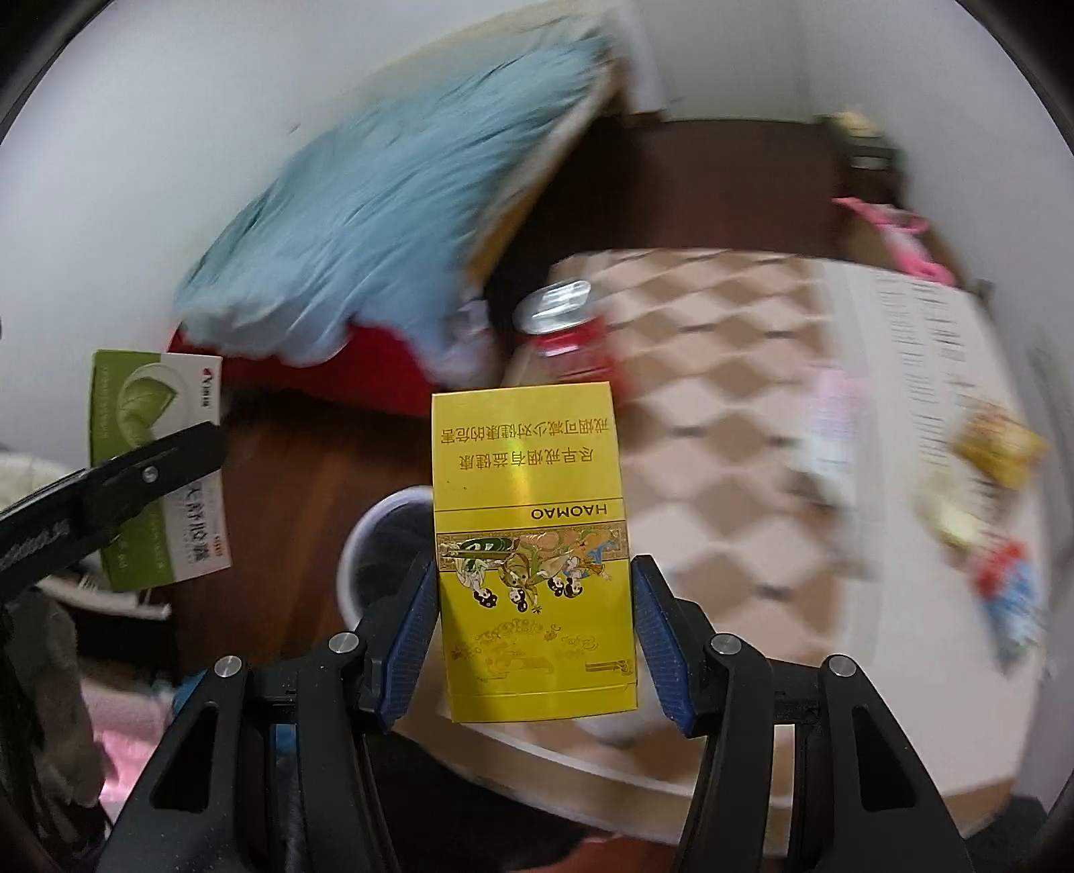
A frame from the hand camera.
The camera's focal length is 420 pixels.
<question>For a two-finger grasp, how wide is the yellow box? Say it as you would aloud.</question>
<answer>Two inches.</answer>
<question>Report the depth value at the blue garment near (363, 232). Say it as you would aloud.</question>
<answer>Twenty-two inches.</answer>
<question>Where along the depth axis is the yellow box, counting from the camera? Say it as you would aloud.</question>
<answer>Five inches.</answer>
